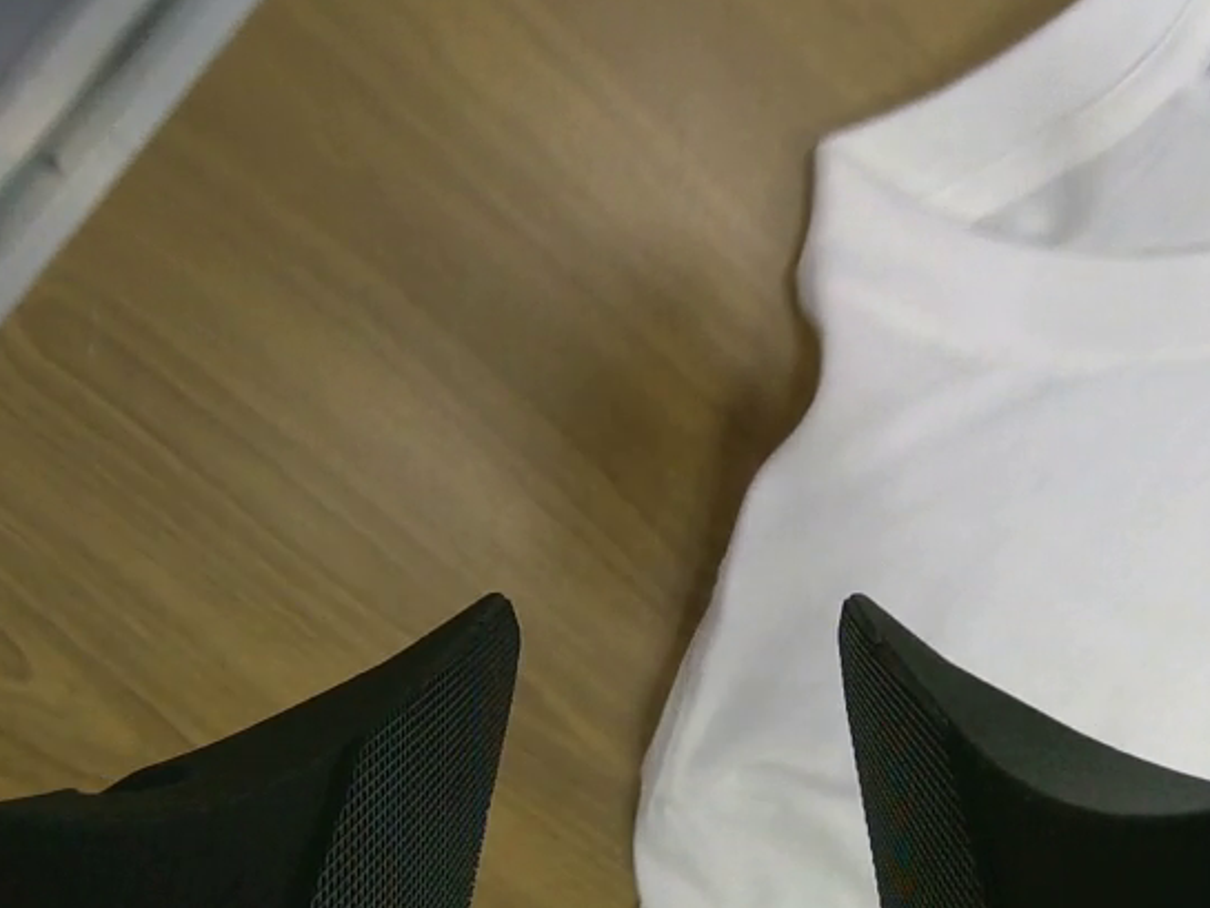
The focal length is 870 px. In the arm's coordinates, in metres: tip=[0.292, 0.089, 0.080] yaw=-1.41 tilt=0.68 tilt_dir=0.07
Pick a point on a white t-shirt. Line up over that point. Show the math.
White t-shirt: pixel (1100, 445)
Spot straight below the gripper: (666, 531)
Error right in the image ≈ 0.105 m
Error up in the image ≈ 0.021 m
Image right, in the arm's axes = (cos(yaw), sin(yaw)) = (cos(-1.41), sin(-1.41)) = (0.160, -0.987)
Image up, in the arm's axes = (-sin(yaw), cos(yaw)) = (0.987, 0.160)
Move = error right * image right + error up * image up = 0.105 * (0.160, -0.987) + 0.021 * (0.987, 0.160) = (0.038, -0.100) m
Target = tip + move = (0.292, 0.089) + (0.038, -0.100) = (0.330, -0.011) m
Length of the move = sqrt(0.038^2 + (-0.100)^2) = 0.107 m
Lined up before the move (within 0.02 m)? 0.107 >= 0.02, so no
